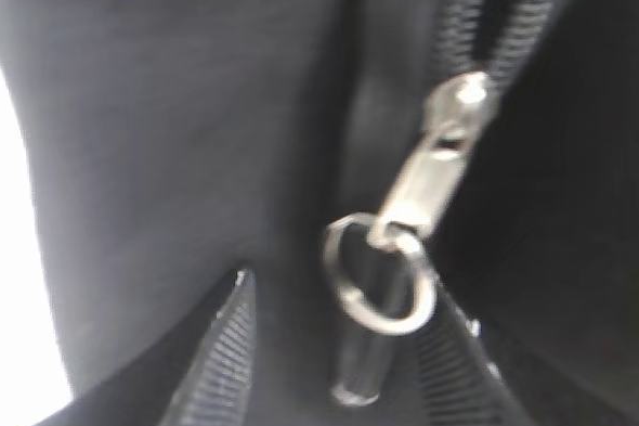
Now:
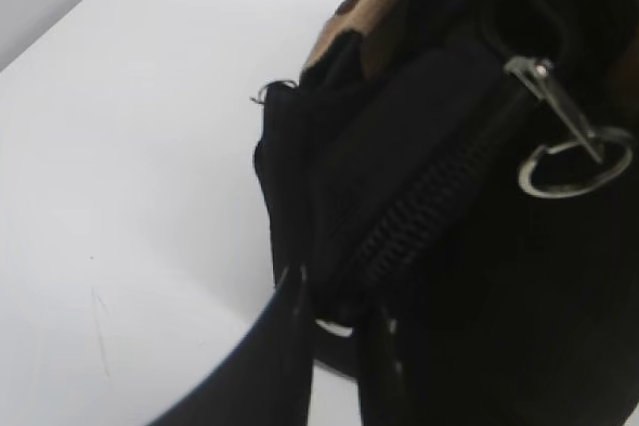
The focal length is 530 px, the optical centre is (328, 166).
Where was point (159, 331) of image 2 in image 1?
out of view
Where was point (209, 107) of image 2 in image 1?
out of view
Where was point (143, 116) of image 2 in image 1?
out of view
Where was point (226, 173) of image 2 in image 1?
out of view
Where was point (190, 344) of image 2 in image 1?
out of view
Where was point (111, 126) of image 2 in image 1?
out of view
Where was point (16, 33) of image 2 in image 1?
out of view
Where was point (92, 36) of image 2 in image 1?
out of view
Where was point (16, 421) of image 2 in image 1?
out of view
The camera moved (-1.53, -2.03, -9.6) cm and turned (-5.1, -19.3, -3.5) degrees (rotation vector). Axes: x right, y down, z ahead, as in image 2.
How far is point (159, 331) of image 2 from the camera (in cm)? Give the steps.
In image 1: out of view, so can't triangulate
Estimated depth ≈ 28.8 cm
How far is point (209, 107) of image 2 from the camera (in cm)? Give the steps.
In image 1: out of view, so can't triangulate
Estimated depth ≈ 36.4 cm
